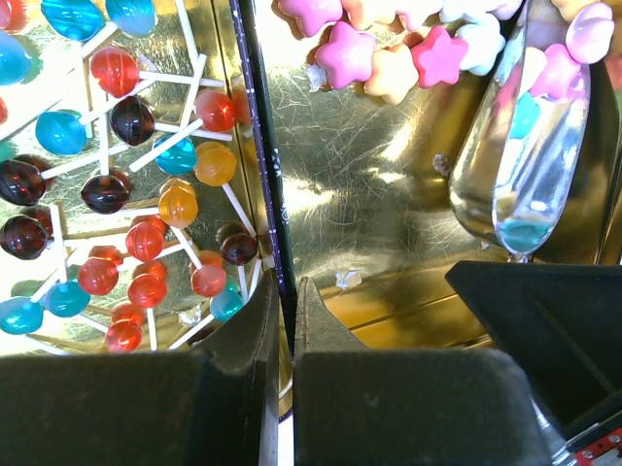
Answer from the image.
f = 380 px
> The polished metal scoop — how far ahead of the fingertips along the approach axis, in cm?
3.9 centimetres
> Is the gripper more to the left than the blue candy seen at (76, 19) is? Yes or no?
no
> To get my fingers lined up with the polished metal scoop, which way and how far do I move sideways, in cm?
right 9.0 centimetres
